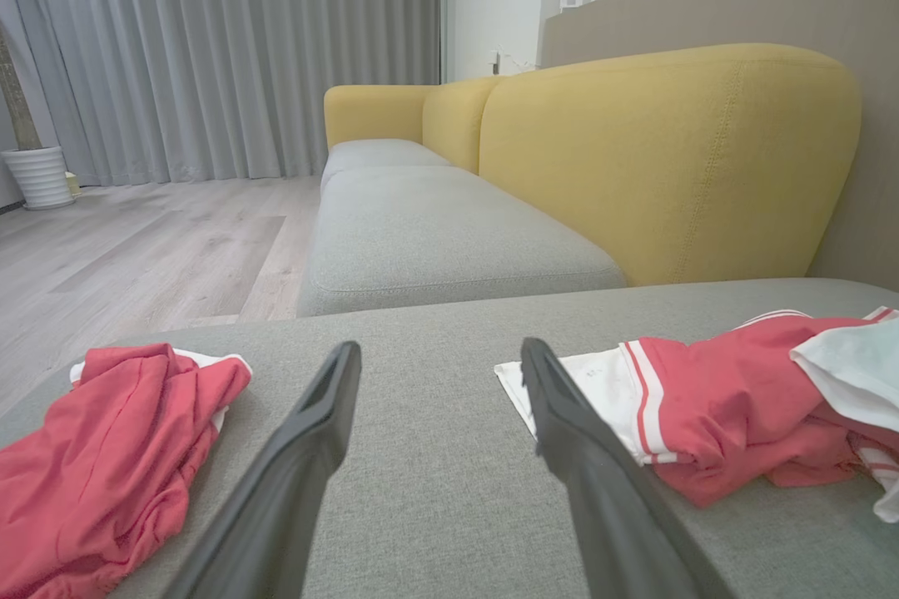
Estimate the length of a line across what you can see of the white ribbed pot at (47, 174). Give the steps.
True size ≈ 28.0 cm
Opposite edges: (18, 182), (64, 170)
Apparent size = √((64 − 18)² + (182 − 170)²) = 48 px
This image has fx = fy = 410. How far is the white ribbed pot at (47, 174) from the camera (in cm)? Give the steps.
Distance = focal length × true size / apparent size = 410 × 28.0 / 48 = 239.2 cm
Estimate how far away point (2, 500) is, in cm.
20.5
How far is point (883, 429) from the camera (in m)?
0.216
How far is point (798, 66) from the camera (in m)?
0.550
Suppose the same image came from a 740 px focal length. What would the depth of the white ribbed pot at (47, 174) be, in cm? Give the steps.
Distance = focal length × true size / apparent size = 740 × 28.0 / 48 = 431.7 cm
